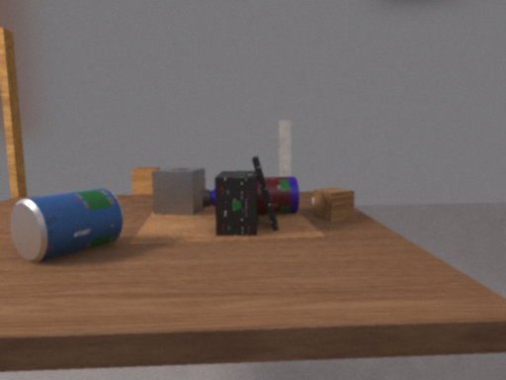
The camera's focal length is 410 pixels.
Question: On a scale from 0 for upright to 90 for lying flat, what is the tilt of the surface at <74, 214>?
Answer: 27 degrees

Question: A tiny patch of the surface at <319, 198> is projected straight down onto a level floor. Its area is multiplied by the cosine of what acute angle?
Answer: 90 degrees

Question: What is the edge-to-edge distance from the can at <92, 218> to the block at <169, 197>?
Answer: 178 mm

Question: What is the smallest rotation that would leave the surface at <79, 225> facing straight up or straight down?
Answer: 85 degrees

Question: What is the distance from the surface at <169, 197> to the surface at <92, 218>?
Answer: 248 mm

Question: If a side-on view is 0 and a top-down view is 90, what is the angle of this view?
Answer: 8 degrees

